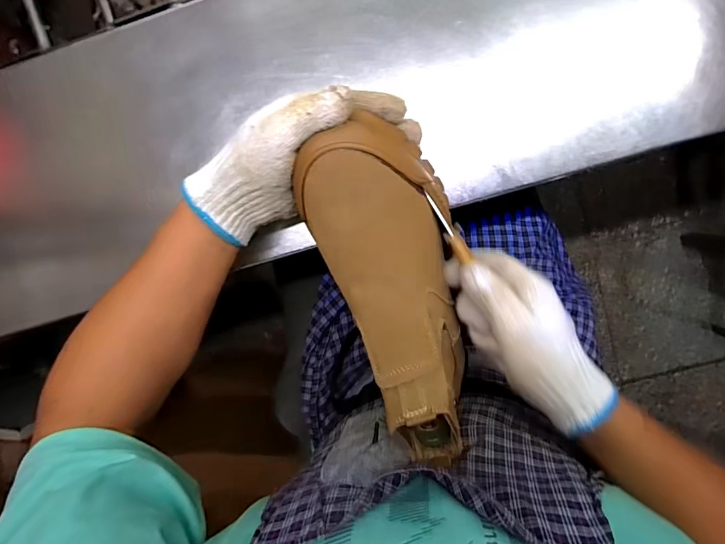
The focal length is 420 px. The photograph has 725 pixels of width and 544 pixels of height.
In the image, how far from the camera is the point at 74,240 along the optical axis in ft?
1.477

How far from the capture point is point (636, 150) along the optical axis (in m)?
0.353

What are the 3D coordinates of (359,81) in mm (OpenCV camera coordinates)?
(-1, -170, 378)

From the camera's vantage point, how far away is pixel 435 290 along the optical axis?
35.3cm

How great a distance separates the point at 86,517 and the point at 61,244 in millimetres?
280

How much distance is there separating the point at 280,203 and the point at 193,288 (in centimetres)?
9.9

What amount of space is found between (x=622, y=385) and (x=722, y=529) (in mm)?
912

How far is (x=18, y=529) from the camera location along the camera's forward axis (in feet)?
0.914

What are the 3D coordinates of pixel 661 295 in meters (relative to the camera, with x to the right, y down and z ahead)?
(0.778, 0.061, 1.034)

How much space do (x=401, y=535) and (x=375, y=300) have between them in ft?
0.513

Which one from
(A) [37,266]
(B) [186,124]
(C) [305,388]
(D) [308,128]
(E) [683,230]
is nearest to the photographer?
(D) [308,128]

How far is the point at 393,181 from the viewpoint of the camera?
0.314 m

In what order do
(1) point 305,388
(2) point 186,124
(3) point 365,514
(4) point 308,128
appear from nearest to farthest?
(3) point 365,514 < (4) point 308,128 < (2) point 186,124 < (1) point 305,388

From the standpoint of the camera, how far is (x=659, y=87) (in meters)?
0.339

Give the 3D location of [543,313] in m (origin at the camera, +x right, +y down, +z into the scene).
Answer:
(0.136, 0.030, 0.306)

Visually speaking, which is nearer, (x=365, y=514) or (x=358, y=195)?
(x=365, y=514)

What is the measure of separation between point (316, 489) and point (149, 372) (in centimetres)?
16.3

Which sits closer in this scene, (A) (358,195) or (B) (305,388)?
(A) (358,195)

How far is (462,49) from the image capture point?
363mm

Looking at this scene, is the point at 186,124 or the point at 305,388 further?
the point at 305,388

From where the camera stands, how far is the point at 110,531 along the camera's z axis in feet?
0.886

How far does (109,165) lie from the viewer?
436 mm

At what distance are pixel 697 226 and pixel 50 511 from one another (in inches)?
50.74
